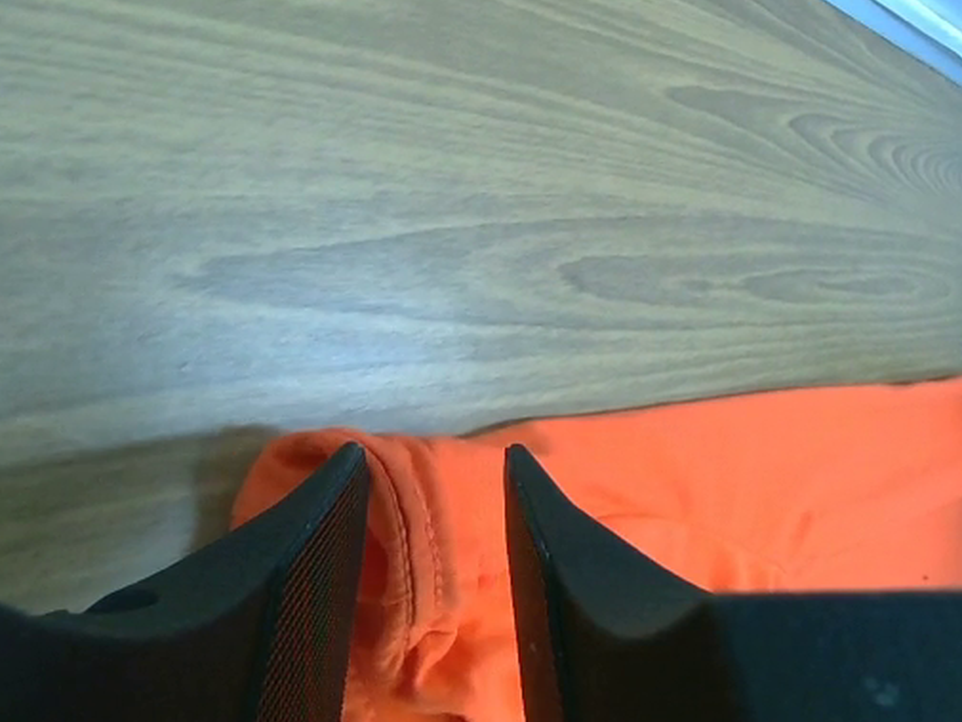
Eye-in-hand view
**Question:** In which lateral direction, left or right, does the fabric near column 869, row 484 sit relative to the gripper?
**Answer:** right

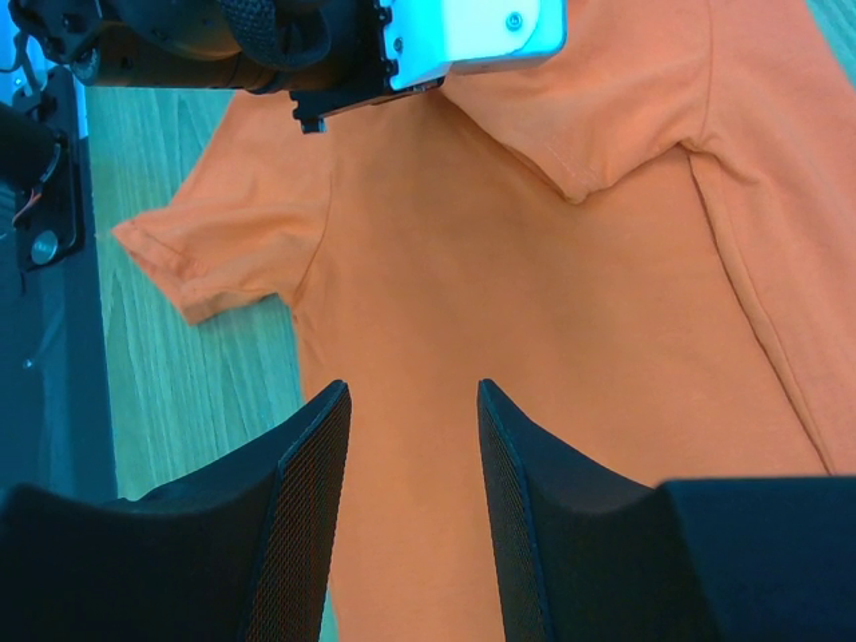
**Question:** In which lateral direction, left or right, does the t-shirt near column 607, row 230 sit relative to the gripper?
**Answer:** right

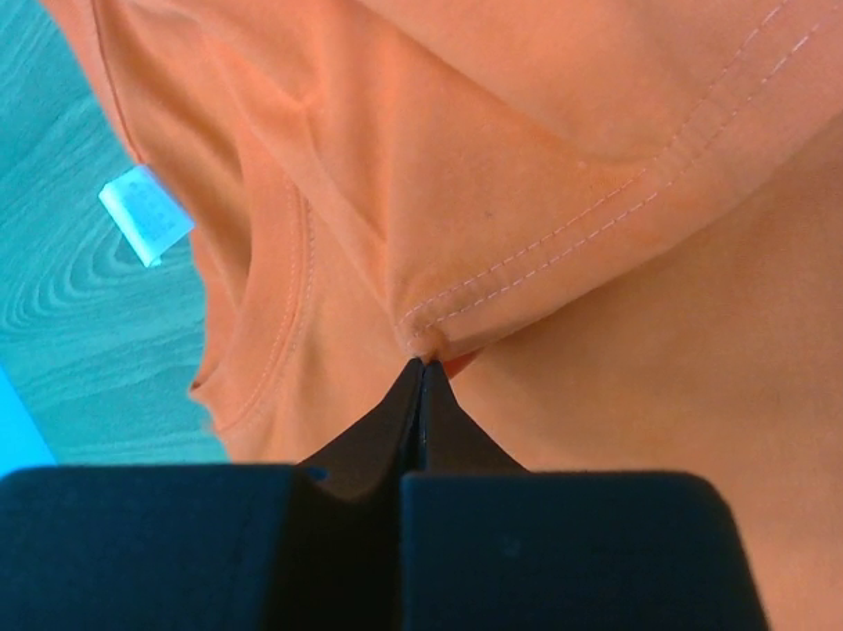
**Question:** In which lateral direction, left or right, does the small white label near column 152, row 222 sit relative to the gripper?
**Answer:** left

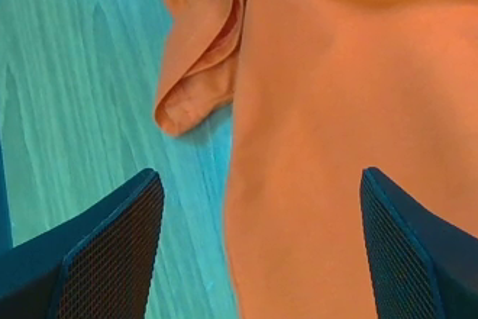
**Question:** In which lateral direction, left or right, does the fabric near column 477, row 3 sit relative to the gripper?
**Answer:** right

